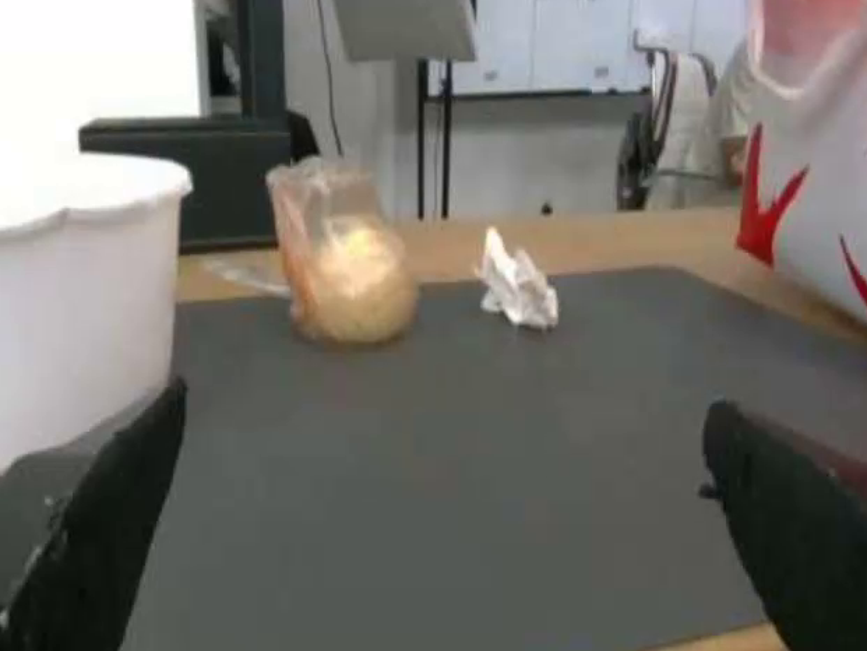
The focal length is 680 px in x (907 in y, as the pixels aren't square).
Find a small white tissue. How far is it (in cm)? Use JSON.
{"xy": [518, 292], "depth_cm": 48.2}
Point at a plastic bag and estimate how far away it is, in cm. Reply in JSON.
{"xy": [346, 268], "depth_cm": 43.9}
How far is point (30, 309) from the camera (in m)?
0.287
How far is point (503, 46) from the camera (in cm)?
311.4
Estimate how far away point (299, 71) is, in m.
3.001
